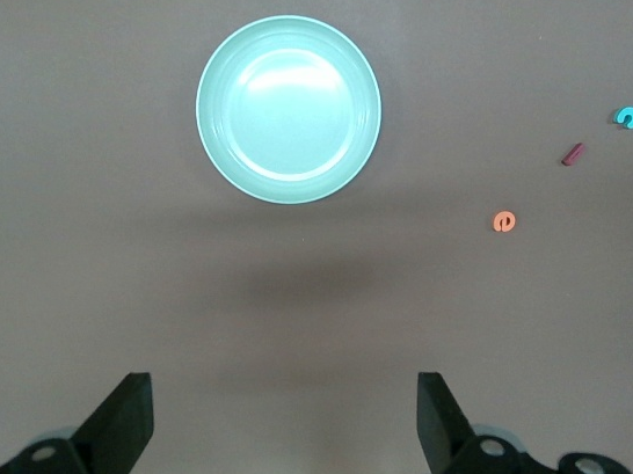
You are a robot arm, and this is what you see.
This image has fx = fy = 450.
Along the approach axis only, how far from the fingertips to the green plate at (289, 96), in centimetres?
34.6 cm
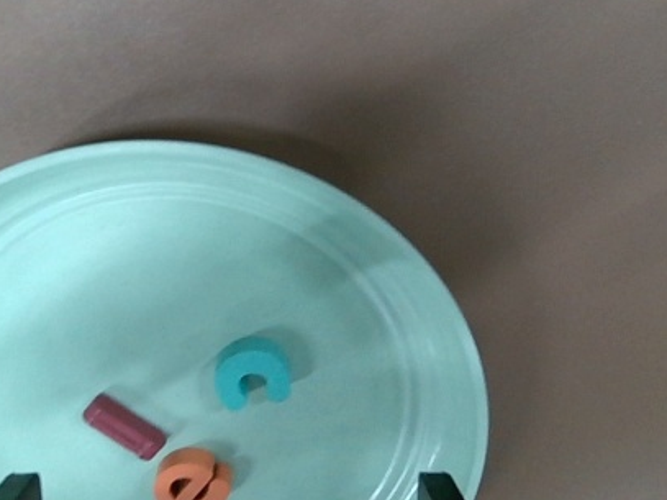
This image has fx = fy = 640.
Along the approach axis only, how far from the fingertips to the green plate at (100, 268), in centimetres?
3.5 cm
